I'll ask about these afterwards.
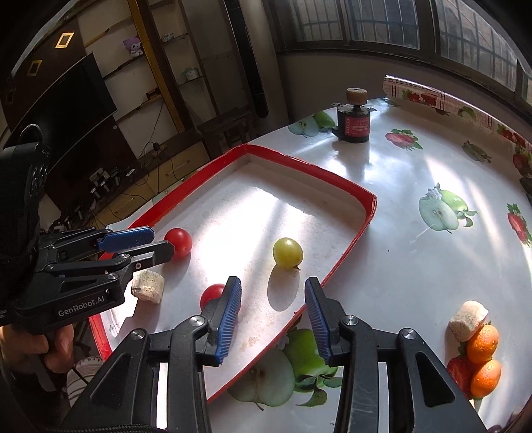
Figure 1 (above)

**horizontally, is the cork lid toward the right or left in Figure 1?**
right

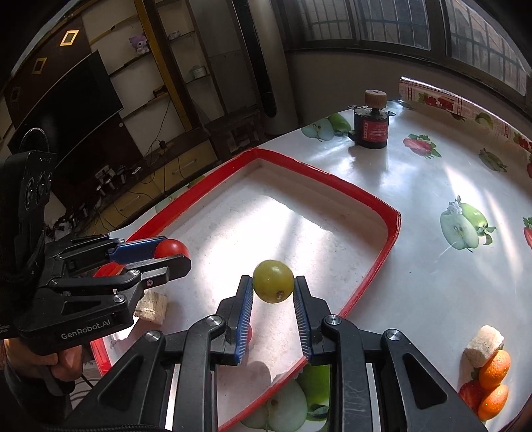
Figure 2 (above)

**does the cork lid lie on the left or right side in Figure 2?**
right

